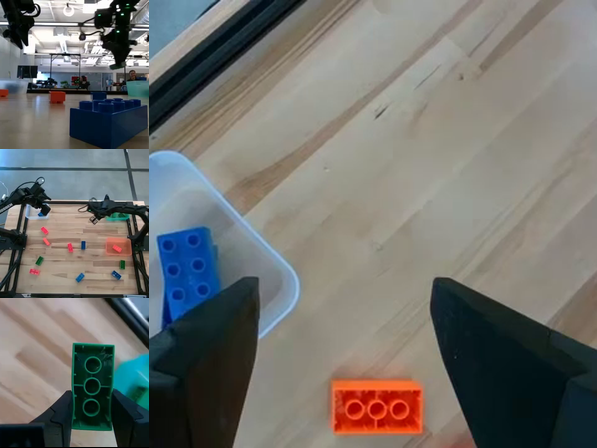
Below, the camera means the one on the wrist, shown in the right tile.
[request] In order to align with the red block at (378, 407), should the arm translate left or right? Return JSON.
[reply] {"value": "right"}
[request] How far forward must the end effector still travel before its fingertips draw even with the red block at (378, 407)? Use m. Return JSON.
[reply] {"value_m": 0.131}
